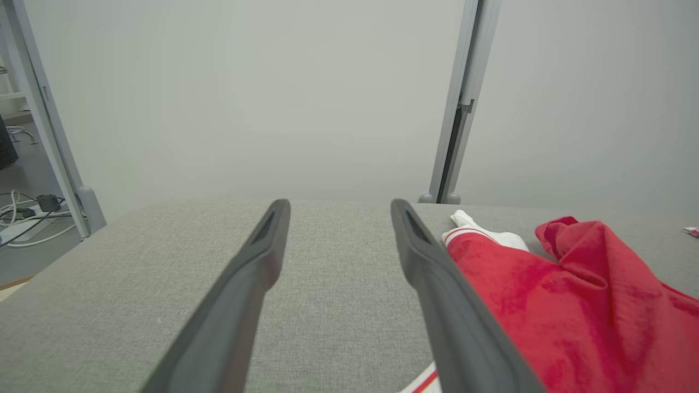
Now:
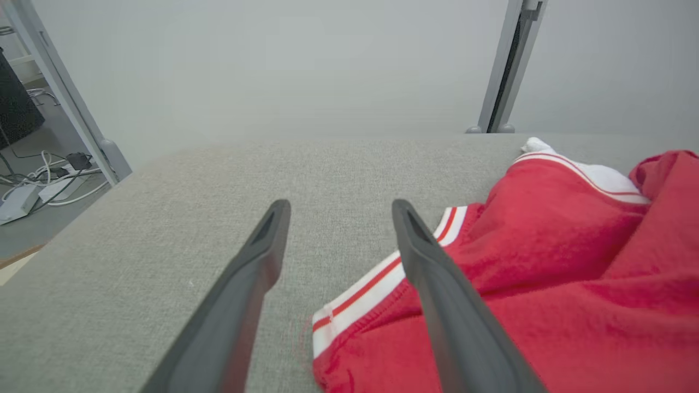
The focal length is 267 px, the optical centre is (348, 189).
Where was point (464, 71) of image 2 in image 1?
[415, 148]
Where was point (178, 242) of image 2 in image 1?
[151, 286]
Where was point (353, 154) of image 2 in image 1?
[310, 216]
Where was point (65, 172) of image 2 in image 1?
[32, 213]
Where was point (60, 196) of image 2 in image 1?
[22, 237]
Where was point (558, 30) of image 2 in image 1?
[488, 120]
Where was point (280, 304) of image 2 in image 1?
hidden
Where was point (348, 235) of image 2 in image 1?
[293, 285]
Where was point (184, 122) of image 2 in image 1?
[164, 175]
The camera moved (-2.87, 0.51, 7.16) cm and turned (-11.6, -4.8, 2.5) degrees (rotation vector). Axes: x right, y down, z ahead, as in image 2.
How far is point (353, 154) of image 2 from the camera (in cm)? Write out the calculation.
Match in image 1: (310, 216)
Lens distortion: small
Without the rotation = (310, 216) rotated by (11.6, 4.8, -2.5) degrees = (333, 163)
Parallax in x = 333 - 353 = -20 px
Pixels from centre = 333 - 348 = -15 px
Depth = (focal length * move right - pixels from centre * move ahead) / parallax = (267 * (-2.87) - (-15) * 7.16) / (-20) = (-766.29 - (-107.4)) / (-20) = -658.89 / (-20) = 32.9 cm
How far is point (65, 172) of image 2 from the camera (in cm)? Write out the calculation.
Match in image 1: (32, 213)
Lens distortion: too large to triangulate
Estimated depth: about 102.2 cm
